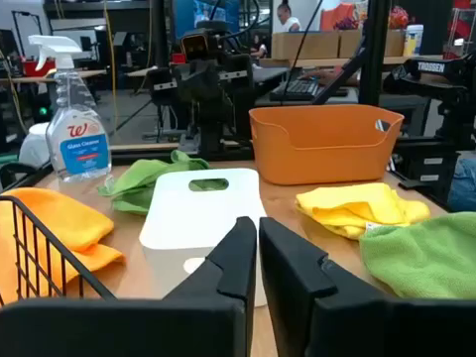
Would the gripper be moving away from the green towel located at 461,256 if it shifted to the right? (yes/no)
no
Horizontally in the photo, is the path from the orange microfiber towel located at 76,223 to the green towel located at 461,256 to the right or to the left?
right
Which way do you shift the gripper sideways to narrow the gap between it and the yellow towel located at 347,207?
right
Moving 10 centimetres along the pointing direction, do the gripper's fingertips undershoot the green towel located at 461,256? (yes/no)
yes
